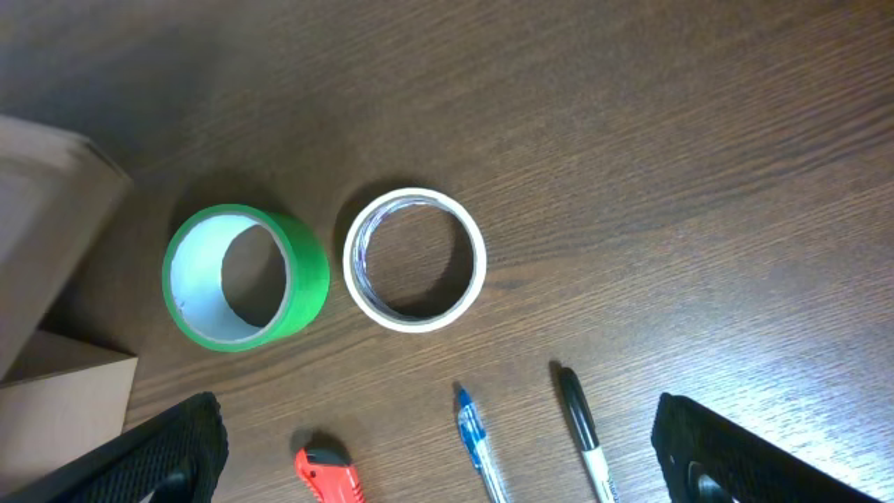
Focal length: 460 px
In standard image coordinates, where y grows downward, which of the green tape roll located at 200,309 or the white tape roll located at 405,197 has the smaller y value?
the white tape roll

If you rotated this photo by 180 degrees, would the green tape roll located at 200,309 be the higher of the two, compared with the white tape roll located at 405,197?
yes

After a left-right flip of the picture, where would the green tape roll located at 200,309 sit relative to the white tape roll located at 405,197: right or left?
right

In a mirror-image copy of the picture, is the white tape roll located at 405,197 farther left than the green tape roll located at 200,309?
yes

